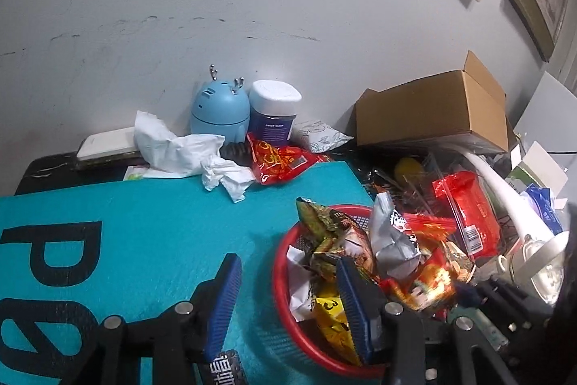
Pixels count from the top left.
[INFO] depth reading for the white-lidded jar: 321 millimeters
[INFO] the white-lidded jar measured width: 66 millimeters
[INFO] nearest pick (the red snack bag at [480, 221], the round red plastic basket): the round red plastic basket
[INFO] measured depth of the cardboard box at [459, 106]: 252 millimeters
